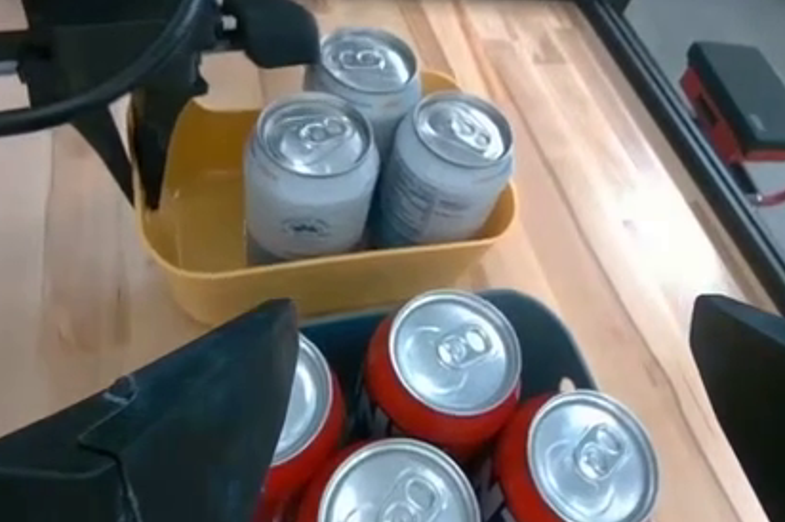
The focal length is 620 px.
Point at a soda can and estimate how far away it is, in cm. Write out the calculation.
Pixel: (389, 517)
Edges: (301, 504), (475, 504)
Apparent span = 475 - 301 = 174 px
Physical span ≈ 5.8 cm
Distance = focal length * physical span / apparent span = 620 * 5.8 / 174 = 20.7 cm
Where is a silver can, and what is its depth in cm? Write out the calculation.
Pixel: (309, 151)
Edges: (311, 94), (311, 256)
Apparent span = 256 - 94 = 162 px
Physical span ≈ 8.1 cm
Distance = focal length * physical span / apparent span = 620 * 8.1 / 162 = 31.0 cm
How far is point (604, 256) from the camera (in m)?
0.46
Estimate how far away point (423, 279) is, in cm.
34.7
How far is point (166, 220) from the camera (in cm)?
37.1
